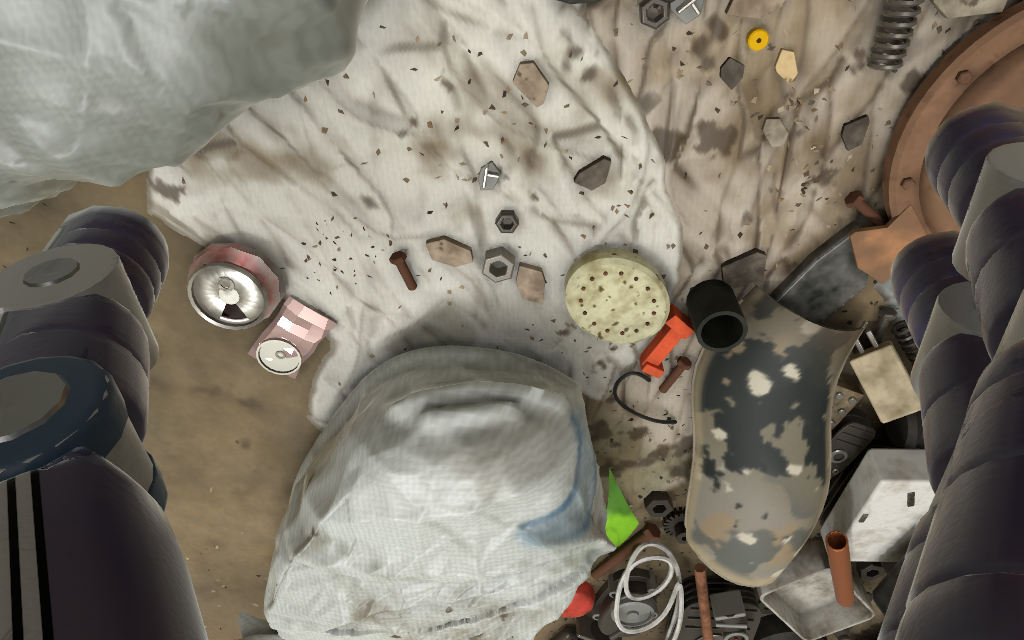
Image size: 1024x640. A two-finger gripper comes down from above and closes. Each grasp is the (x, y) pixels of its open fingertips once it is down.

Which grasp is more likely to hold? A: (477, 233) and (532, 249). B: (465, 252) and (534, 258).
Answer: B

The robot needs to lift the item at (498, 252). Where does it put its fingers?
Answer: [[468, 259], [530, 263]]

